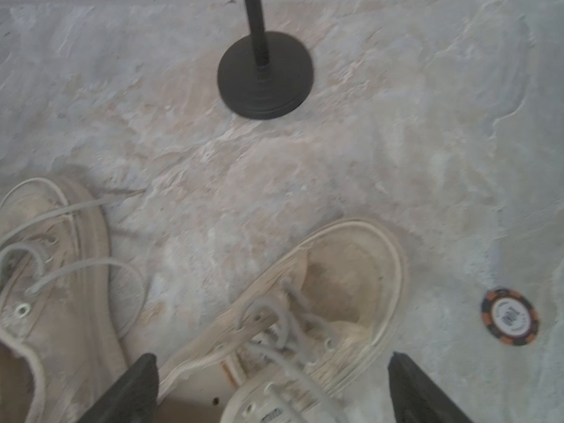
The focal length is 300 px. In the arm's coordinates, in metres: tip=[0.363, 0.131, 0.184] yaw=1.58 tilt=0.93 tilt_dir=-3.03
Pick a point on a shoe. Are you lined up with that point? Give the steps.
Shoe: pixel (301, 332)
Where the gripper would land if lowered straight down: (296, 361)
Gap right in the image ~ 0.004 m
Gap up in the image ~ 0.016 m
Image right, in the arm's axes = (cos(yaw), sin(yaw)) = (cos(1.58), sin(1.58)) = (-0.009, 1.000)
Image up, in the arm's axes = (-sin(yaw), cos(yaw)) = (-1.000, -0.009)
Move = gap right * image right + gap up * image up = 0.004 * (-0.009, 1.000) + 0.016 * (-1.000, -0.009) = (-0.016, 0.004) m
Goal = tip + move = (0.363, 0.131) + (-0.016, 0.004) = (0.347, 0.135) m
Length of the move = sqrt((-0.016)**2 + 0.004**2) = 0.016 m
Lined up (within 0.02 m)? 0.016 < 0.02, so yes
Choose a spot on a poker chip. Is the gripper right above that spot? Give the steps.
Poker chip: pixel (510, 316)
Where the gripper would land if lowered straight down: (296, 361)
Gap right in the image ~ 0.169 m
Gap up in the image ~ 0.029 m
Image right, in the arm's axes = (cos(yaw), sin(yaw)) = (cos(1.58), sin(1.58)) = (-0.009, 1.000)
Image up, in the arm's axes = (-sin(yaw), cos(yaw)) = (-1.000, -0.009)
Move = gap right * image right + gap up * image up = 0.169 * (-0.009, 1.000) + 0.029 * (-1.000, -0.009) = (-0.031, 0.169) m
Goal = tip + move = (0.363, 0.131) + (-0.031, 0.169) = (0.332, 0.300) m
Length of the move = sqrt((-0.031)**2 + 0.169**2) = 0.172 m
Lined up (within 0.02 m)? 0.172 >= 0.02, so no
